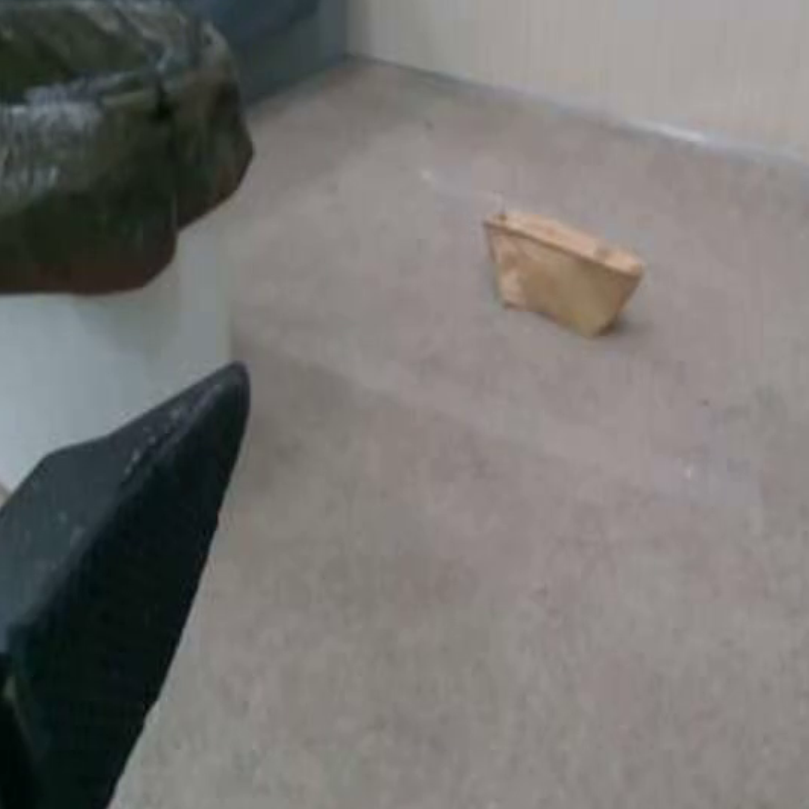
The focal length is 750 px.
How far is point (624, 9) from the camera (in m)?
1.40
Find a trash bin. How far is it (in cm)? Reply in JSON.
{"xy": [32, 189], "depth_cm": 46.6}
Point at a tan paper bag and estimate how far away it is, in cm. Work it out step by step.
Position in the image: (560, 272)
Edges: (487, 246), (629, 301)
Size in the image = sqrt((629 - 487)^2 + (301 - 246)^2) = 152 px
True size ≈ 18.5 cm
Depth = focal length * true size / size in the image = 750 * 18.5 / 152 = 91.3 cm
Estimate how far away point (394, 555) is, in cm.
59.7
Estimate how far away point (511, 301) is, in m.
0.91
